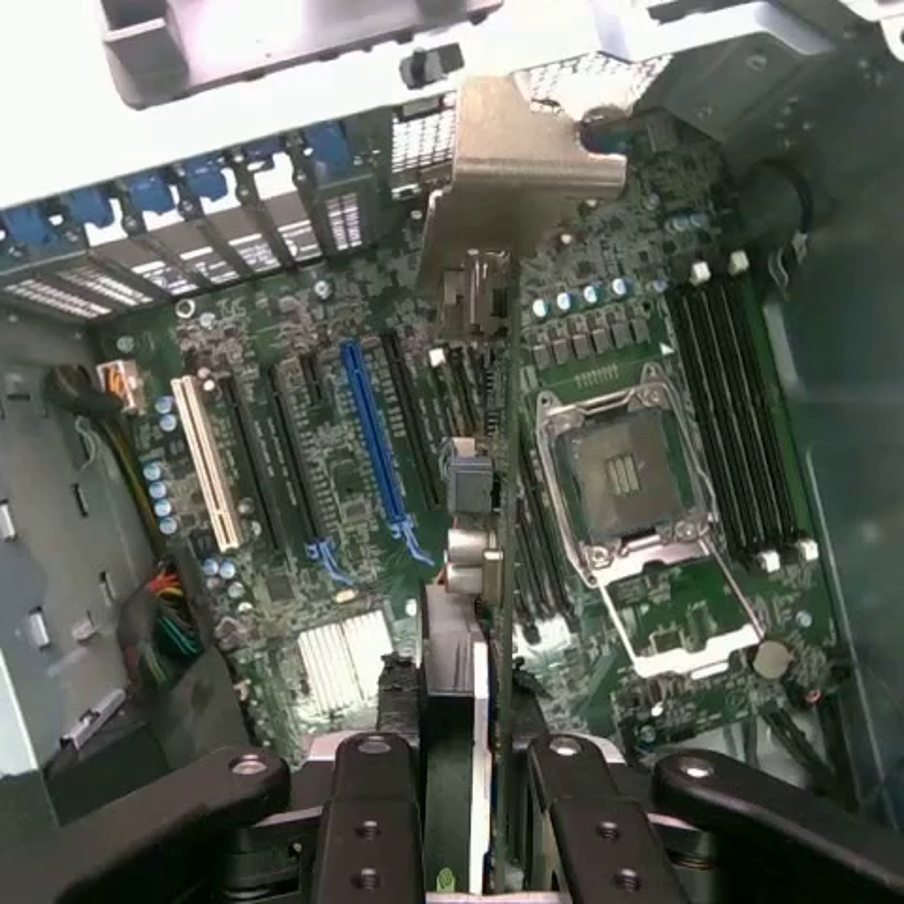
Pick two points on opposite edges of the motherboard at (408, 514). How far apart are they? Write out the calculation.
Physical size ≈ 30.4 cm
Edges: (204, 582), (778, 393)
Size in the image = √((778 − 204)² + (582 − 393)²) = 604 px
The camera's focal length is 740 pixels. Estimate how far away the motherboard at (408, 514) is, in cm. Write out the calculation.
Depth = focal length × physical size / size in the image = 740 × 30.4 / 604 = 37.2 cm
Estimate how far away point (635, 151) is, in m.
0.366
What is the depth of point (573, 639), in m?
0.379
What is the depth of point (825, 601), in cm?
38.5
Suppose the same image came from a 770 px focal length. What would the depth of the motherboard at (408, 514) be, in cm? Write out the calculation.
Depth = focal length × physical size / size in the image = 770 × 30.4 / 604 = 38.8 cm
